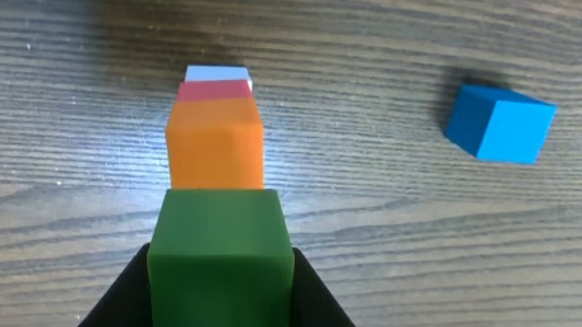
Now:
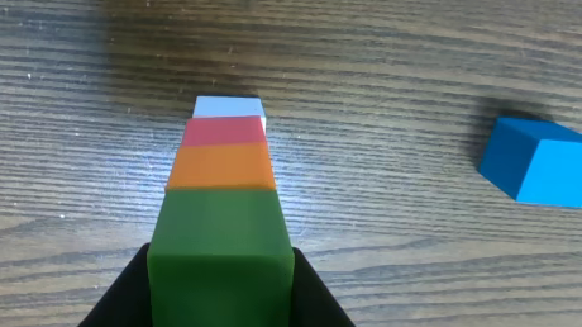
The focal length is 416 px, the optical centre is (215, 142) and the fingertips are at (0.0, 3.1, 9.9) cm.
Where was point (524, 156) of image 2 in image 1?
[483, 119]
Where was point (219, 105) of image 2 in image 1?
[208, 75]
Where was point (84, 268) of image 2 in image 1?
[80, 233]
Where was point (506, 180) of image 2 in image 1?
[468, 141]
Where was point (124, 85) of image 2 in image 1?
[119, 55]
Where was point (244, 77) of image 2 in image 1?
[232, 48]
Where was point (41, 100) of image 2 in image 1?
[39, 70]
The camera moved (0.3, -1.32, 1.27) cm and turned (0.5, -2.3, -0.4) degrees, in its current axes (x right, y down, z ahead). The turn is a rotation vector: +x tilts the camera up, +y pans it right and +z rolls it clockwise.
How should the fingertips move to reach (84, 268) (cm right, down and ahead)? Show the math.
In image 1: (80, 233)
Lens distortion: small
With the camera's turn undone = (80, 233) rotated by (-0.5, 2.3, 0.4) degrees = (97, 235)
Disparity in y = 235 - 268 = -33 px
Pixels from centre = 235 - 142 = 93 px
Depth = (focal length * move down - pixels from centre * move ahead) / disparity = (416 * (-1.32) - 93 * 1.27) / (-33) = (-549.12 - 118.11) / (-33) = -667.23 / (-33) = 20.2 cm
Right of the camera = (x - centre x) * depth / focal length = (84 - 215) * 20.2 / 416 = -6.4 cm
Down from the camera = (y - centre y) * depth / focal length = (268 - 142) * 20.2 / 416 = 6.1 cm
From the fingertips = (right, down, depth) - fingertips = (-6.4, 6.1, 20.2) - (0.0, 3.1, 9.9) = (-6.4, 3.0, 10.3) cm
Between the fingers? no
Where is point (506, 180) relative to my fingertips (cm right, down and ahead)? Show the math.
In image 1: (468, 141)
Lens distortion: small
With the camera's turn undone = (468, 141) rotated by (-0.5, 2.3, 0.4) degrees = (491, 147)
Disparity in y = 147 - 180 = -33 px
Pixels from centre = 147 - 142 = 5 px
Depth = (focal length * move down - pixels from centre * move ahead) / disparity = (416 * (-1.32) - 5 * 1.27) / (-33) = (-549.12 - 6.35) / (-33) = -555.47 / (-33) = 16.8 cm
Right of the camera ~ 11.9 cm
Down from the camera ~ 1.5 cm
From the fingertips = (right, down, depth) - fingertips = (11.9, 1.5, 16.8) - (0.0, 3.1, 9.9) = (11.9, -1.6, 6.9) cm
Between the fingers? no
